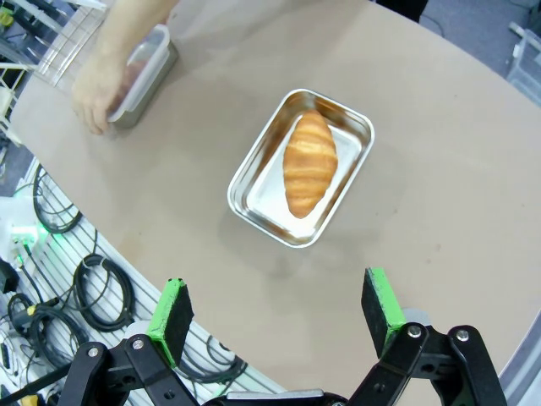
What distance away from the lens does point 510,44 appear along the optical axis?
1.239 m

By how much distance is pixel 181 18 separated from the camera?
49.7cm

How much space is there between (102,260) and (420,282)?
0.634 meters

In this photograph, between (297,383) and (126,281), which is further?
(126,281)

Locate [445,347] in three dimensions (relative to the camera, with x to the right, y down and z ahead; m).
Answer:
(0.060, 0.047, 0.086)

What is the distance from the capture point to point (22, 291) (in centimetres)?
65.7

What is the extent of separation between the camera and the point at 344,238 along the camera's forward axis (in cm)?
40.3

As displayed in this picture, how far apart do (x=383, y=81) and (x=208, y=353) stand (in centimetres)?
59.2

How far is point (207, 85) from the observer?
0.466 meters

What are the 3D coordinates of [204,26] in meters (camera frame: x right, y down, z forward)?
(-0.122, -0.334, 0.483)

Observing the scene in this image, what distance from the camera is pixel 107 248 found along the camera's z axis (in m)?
0.633

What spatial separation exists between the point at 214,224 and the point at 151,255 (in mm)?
117

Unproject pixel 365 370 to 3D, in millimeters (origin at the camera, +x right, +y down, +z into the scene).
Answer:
(133, 226, 377)

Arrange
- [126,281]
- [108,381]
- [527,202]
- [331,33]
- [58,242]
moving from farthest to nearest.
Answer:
1. [58,242]
2. [126,281]
3. [331,33]
4. [527,202]
5. [108,381]

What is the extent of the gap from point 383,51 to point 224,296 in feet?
1.467

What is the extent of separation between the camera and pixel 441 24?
1.336 meters

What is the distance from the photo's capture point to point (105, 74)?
0.371 meters

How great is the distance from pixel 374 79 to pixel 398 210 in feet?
0.649

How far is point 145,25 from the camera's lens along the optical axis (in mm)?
347

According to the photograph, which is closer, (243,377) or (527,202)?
(527,202)

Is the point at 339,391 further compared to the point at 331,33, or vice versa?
the point at 331,33

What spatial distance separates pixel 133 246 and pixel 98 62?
0.964 ft

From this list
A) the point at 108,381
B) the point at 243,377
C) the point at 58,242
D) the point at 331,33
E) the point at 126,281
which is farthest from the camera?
the point at 58,242
